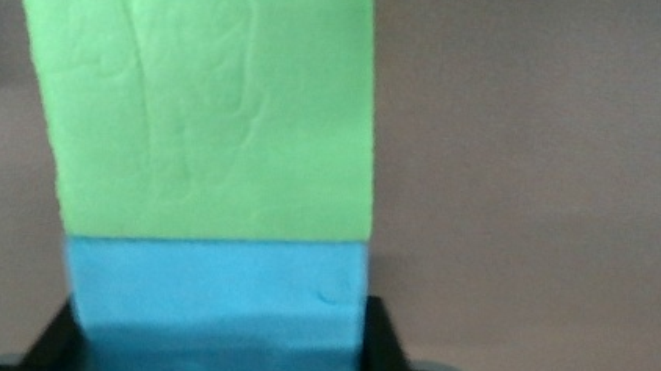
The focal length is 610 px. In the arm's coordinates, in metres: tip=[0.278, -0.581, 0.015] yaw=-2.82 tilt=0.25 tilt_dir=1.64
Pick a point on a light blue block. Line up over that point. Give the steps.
Light blue block: pixel (213, 354)
Going straight down, the gripper lands at: (226, 339)
Offset right in the image ≈ 0.003 m
Offset up in the image ≈ 0.025 m (as if seen from straight overhead; perspective puts the point's pixel below the landing spot)
Image right, in the arm's axes = (cos(yaw), sin(yaw)) = (cos(-2.82), sin(-2.82)) = (-0.949, -0.316)
Image up, in the arm's axes = (-sin(yaw), cos(yaw)) = (0.316, -0.949)
Move = offset right * image right + offset up * image up = 0.003 * (-0.949, -0.316) + 0.025 * (0.316, -0.949) = (0.005, -0.025) m
New position = tip + move = (0.278, -0.581) + (0.005, -0.025) = (0.283, -0.606) m
Length of the move = sqrt(0.005^2 + (-0.025)^2) = 0.025 m
Lined up already (within 0.02 m)? 0.025 >= 0.02, so no
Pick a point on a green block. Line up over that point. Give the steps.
Green block: pixel (198, 64)
Going straight down, the gripper lands at: (226, 339)
Offset right in the image ≈ 0.003 m
Offset up in the image ≈ 0.086 m
Image right, in the arm's axes = (cos(yaw), sin(yaw)) = (cos(-2.82), sin(-2.82)) = (-0.949, -0.316)
Image up, in the arm's axes = (-sin(yaw), cos(yaw)) = (0.316, -0.949)
Move = offset right * image right + offset up * image up = 0.003 * (-0.949, -0.316) + 0.086 * (0.316, -0.949) = (0.024, -0.083) m
New position = tip + move = (0.278, -0.581) + (0.024, -0.083) = (0.302, -0.664) m
Length of the move = sqrt(0.024^2 + (-0.083)^2) = 0.086 m
Lined up already (within 0.02 m)? 0.086 >= 0.02, so no
